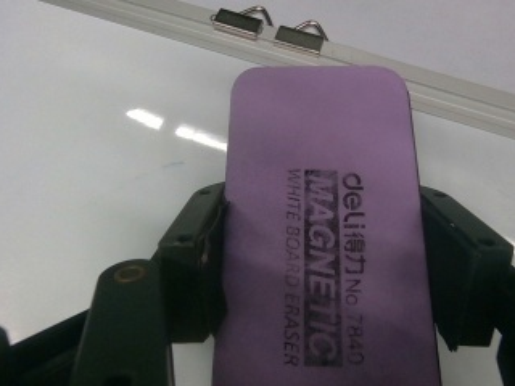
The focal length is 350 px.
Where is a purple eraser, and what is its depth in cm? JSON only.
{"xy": [327, 325], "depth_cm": 7.3}
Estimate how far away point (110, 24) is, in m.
0.140
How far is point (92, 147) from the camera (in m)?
0.125
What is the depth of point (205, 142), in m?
0.125
